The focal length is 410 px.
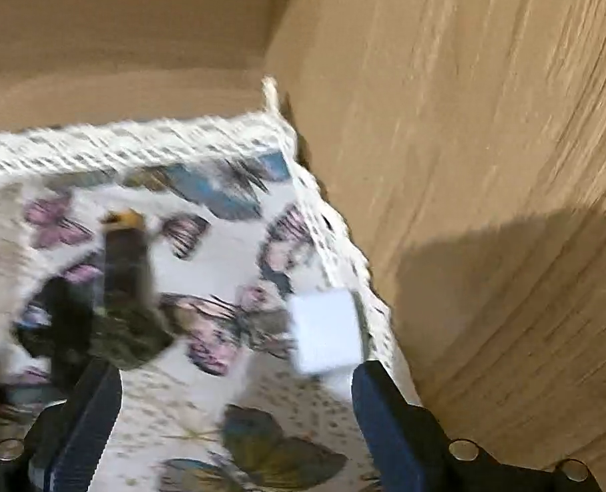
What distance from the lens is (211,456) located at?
155 mm

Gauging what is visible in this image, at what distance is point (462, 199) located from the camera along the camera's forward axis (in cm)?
13.6

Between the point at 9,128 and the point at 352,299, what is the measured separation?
1.120ft

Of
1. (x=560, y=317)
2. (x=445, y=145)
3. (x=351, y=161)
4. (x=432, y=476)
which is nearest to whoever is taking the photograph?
(x=432, y=476)

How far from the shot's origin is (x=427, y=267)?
0.517ft

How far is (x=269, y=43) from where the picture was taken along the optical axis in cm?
32.1

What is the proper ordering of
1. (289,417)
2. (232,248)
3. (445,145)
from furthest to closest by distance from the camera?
(232,248)
(289,417)
(445,145)

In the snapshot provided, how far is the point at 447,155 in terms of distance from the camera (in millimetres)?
142

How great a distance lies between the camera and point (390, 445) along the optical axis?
0.084 m

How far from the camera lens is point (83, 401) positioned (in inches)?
3.10

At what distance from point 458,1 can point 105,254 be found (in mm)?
208

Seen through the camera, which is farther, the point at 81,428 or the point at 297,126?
the point at 297,126

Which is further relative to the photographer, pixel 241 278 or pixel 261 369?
pixel 241 278

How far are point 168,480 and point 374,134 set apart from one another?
178 mm

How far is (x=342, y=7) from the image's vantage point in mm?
197

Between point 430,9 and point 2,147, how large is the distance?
29.0cm

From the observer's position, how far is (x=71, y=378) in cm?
16.4

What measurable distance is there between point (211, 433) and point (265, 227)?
135 mm

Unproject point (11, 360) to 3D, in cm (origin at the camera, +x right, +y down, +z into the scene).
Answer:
(-14.1, 5.6, 16.0)

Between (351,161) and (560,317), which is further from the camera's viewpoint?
(351,161)

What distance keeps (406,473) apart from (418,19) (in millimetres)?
154

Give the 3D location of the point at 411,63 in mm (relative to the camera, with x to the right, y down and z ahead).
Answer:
(46, -74, 152)

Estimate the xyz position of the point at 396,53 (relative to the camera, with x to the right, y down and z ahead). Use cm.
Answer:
(4.3, -8.2, 16.1)
